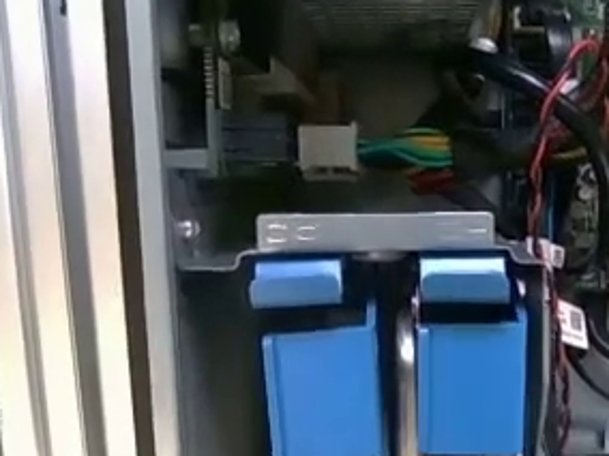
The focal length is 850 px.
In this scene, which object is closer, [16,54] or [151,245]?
[151,245]

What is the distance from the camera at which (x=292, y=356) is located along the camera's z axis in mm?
161

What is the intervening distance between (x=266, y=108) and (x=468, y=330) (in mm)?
70

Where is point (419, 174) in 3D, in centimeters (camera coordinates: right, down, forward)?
(3.2, -1.5, 23.9)

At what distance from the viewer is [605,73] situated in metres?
0.220

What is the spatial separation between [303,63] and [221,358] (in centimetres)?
9.1

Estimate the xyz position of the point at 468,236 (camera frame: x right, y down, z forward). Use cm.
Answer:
(3.0, 0.2, 15.6)

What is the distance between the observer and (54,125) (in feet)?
1.074

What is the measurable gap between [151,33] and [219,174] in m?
0.034

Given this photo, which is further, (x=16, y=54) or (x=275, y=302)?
(x=16, y=54)

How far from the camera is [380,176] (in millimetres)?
241

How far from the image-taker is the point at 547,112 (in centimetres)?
21.0

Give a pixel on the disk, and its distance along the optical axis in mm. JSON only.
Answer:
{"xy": [404, 444], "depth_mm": 166}

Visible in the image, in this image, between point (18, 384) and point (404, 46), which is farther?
point (18, 384)

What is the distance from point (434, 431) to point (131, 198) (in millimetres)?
70

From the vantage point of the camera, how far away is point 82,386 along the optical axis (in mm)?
329

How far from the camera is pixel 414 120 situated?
0.960 feet

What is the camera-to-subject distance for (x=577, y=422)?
0.980 feet
